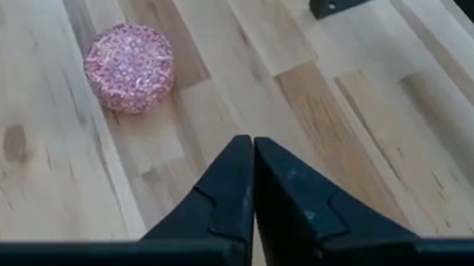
how wide would u say the mauve patterned holder located at (130, 60) is
In m, please. Reply in plain English. Answer: Maybe 0.061 m.
